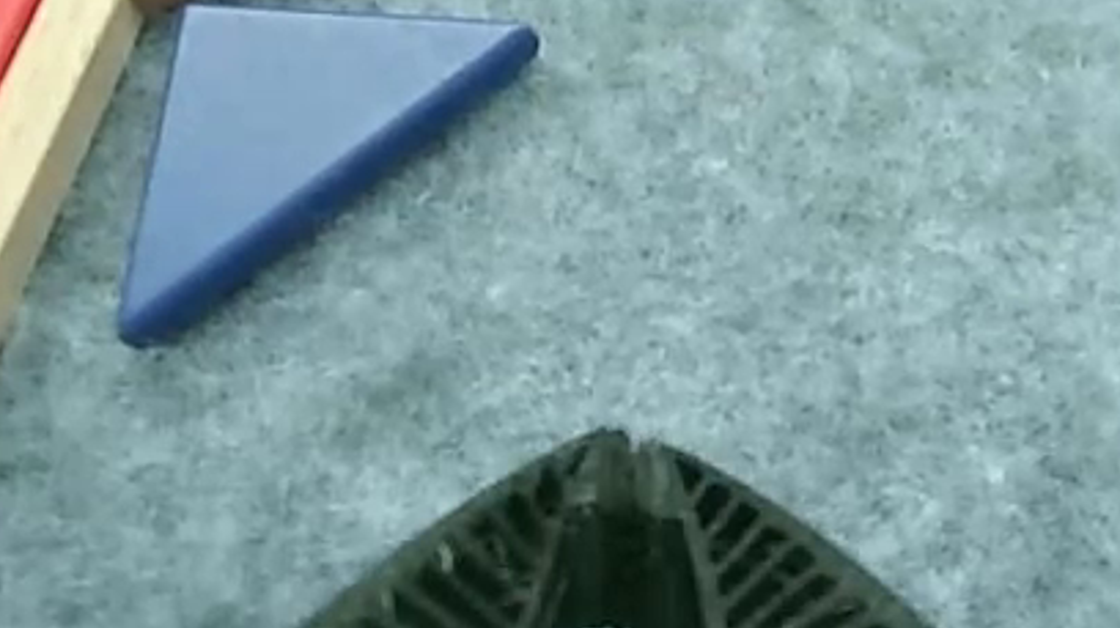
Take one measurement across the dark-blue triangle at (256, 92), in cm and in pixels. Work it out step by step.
Physical size ~ 3.5 cm
Edges: (189, 6), (345, 207)
Size in the image = sqrt((345 - 189)**2 + (207 - 6)**2) = 254 px
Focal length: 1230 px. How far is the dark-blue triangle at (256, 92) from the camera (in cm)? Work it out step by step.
Depth = focal length * physical size / size in the image = 1230 * 3.5 / 254 = 16.9 cm
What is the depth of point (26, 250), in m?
0.159
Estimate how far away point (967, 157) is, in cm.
17.4
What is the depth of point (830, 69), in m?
0.179
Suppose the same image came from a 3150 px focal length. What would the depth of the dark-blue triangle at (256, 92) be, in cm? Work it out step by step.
Depth = focal length * physical size / size in the image = 3150 * 3.5 / 254 = 43.4 cm
